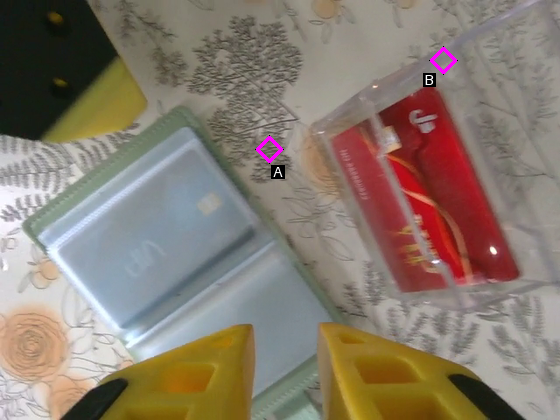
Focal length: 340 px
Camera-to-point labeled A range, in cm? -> 18.0
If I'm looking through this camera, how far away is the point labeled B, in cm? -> 13.6
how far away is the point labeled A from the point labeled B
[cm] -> 8.8
